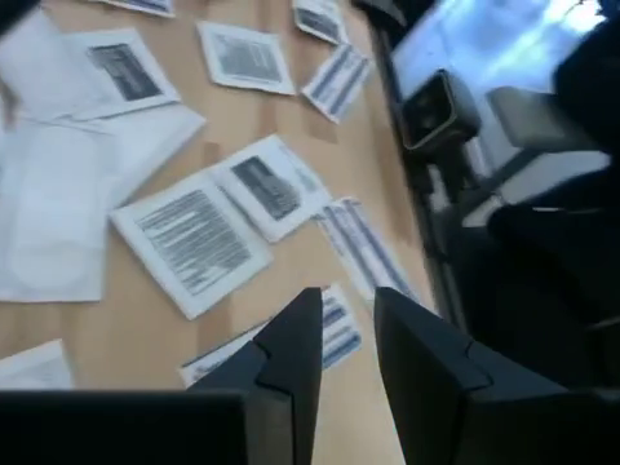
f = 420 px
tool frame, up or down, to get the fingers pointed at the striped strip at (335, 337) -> down
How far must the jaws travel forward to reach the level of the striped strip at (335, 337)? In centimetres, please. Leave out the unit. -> 8.0
